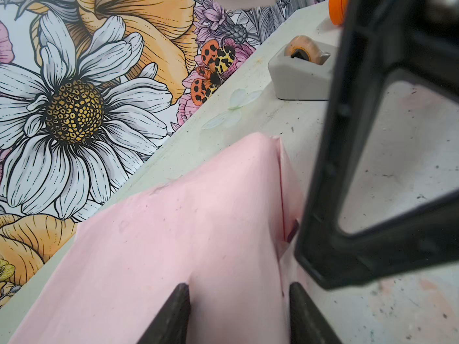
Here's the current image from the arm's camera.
Depth aside, aligning with the grey tape dispenser @ x=301, y=75 needs a move of 3.1 inches right and 2.6 inches up.
Projected onto the approach axis, the distance from the fingertips to the grey tape dispenser @ x=301, y=75 comes to 8.9 inches.
